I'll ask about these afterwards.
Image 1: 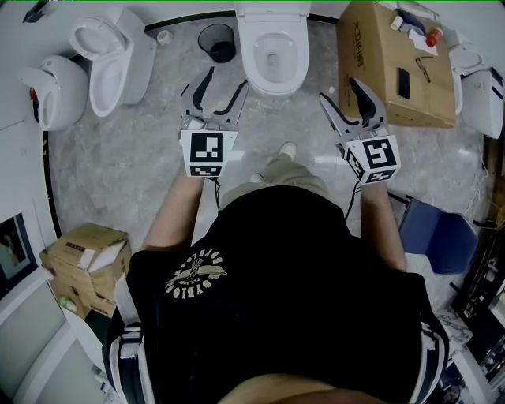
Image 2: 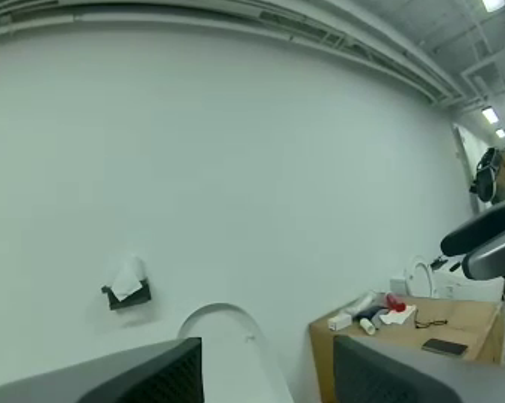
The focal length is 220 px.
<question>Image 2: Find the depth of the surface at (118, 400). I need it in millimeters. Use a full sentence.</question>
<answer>Relative to the camera, the surface at (118, 400) sits at a depth of 42 mm.</answer>
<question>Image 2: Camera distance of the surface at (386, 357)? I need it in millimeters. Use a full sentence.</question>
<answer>From where the picture was taken, the surface at (386, 357) is about 57 mm away.</answer>
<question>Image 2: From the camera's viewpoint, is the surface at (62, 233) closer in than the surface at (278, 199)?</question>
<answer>Yes</answer>
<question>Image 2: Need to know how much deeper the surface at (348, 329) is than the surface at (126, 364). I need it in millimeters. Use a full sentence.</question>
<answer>Subtracting the depth of the surface at (126, 364) from that of the surface at (348, 329) gives 885 mm.</answer>
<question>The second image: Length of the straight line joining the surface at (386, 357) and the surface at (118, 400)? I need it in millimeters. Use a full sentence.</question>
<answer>The 3D distance between the surface at (386, 357) and the surface at (118, 400) comes to 83 mm.</answer>
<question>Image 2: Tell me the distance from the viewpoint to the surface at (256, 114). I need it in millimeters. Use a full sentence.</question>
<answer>The distance from the camera to the surface at (256, 114) is 1293 mm.</answer>
